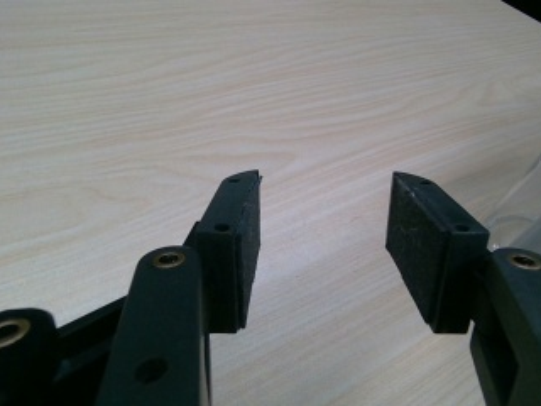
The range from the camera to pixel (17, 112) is 0.225 meters.
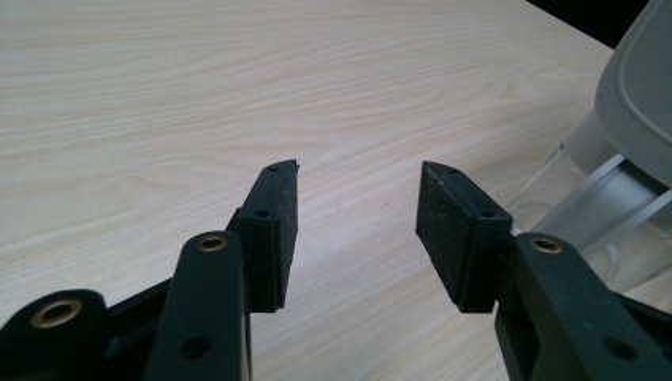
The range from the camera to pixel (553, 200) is 0.171 meters.
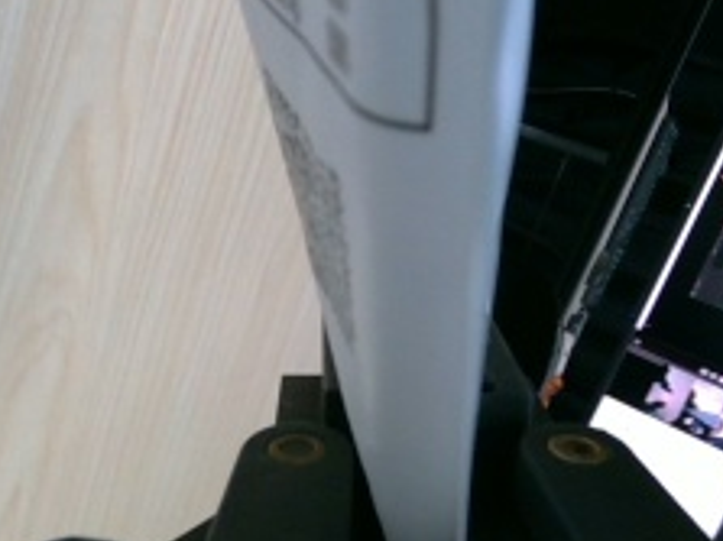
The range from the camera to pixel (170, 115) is 0.278 meters.
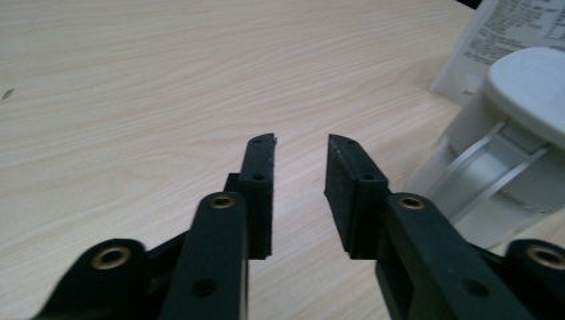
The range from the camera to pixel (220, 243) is 0.062 meters.
